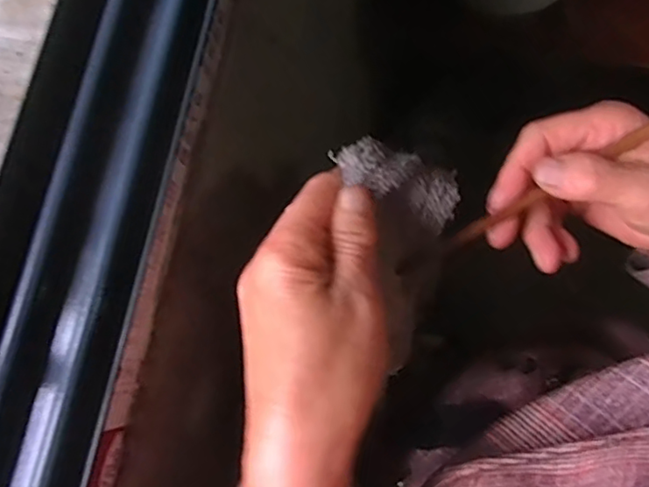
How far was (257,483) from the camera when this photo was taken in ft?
0.775

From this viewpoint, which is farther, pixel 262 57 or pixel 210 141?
pixel 262 57

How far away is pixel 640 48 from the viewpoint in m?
0.744

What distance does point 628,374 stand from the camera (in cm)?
26.5

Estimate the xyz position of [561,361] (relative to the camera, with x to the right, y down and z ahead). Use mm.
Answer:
(175, 86, 429)

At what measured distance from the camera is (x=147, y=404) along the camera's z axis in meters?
0.330

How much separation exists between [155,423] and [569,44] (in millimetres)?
705

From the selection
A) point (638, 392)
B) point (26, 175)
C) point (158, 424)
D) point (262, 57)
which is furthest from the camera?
point (262, 57)

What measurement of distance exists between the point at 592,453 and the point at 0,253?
27.3 cm

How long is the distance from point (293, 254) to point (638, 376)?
0.542 ft

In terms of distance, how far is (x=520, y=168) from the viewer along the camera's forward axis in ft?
0.942

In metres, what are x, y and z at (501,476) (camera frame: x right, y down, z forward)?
(0.076, 0.099, 0.254)

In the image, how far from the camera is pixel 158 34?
1.045 ft

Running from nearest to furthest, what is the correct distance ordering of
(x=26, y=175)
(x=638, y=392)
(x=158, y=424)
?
(x=638, y=392)
(x=26, y=175)
(x=158, y=424)

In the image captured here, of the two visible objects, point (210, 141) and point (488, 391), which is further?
point (488, 391)

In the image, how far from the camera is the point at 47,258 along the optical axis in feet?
0.988

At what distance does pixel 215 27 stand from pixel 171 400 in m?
0.211

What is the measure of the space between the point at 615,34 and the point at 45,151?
72.7cm

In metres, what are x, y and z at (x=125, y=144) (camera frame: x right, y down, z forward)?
(-0.098, -0.050, 0.310)

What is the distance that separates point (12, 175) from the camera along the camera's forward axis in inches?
11.66

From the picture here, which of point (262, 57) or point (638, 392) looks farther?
point (262, 57)

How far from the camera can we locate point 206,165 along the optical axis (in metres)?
0.354

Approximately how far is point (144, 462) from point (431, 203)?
0.207 meters
